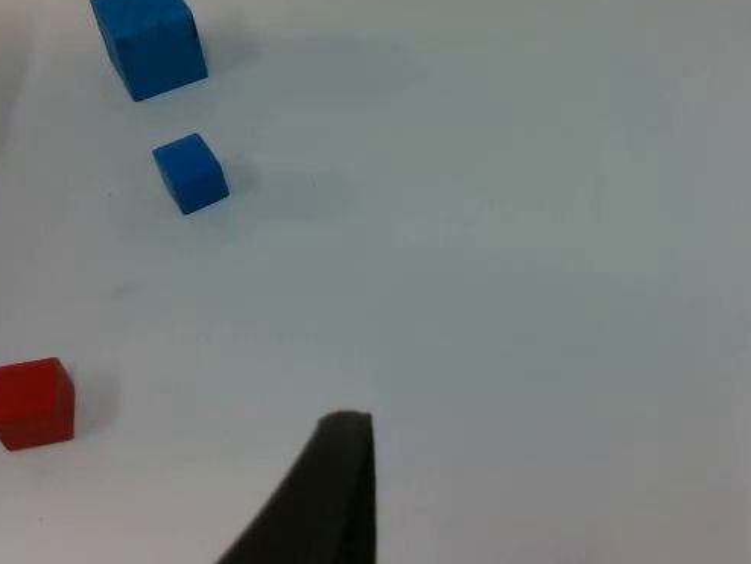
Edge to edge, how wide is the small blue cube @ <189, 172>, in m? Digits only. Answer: 0.032
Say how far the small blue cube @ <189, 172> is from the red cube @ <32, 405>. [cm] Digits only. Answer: 15.0
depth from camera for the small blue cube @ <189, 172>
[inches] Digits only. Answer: 20.0
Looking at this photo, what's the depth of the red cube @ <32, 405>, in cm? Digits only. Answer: 41.3
